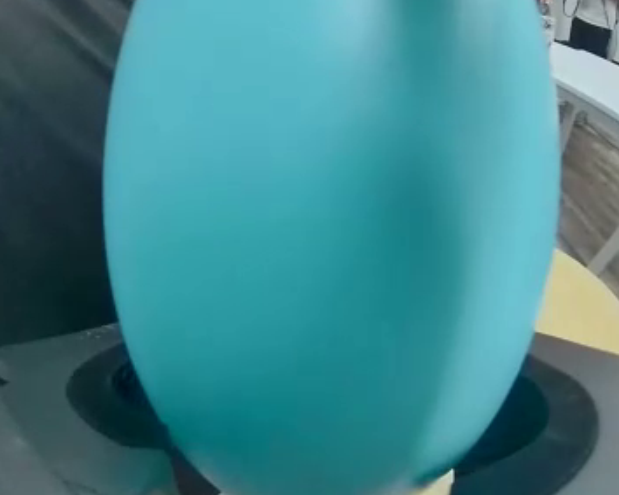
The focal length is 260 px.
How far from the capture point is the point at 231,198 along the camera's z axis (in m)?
0.081

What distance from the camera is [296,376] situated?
4.71 inches

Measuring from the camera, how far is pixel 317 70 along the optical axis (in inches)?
2.65

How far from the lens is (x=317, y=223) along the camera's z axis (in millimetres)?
81

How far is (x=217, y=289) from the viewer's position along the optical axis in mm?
110

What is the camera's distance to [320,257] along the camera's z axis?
0.084 m
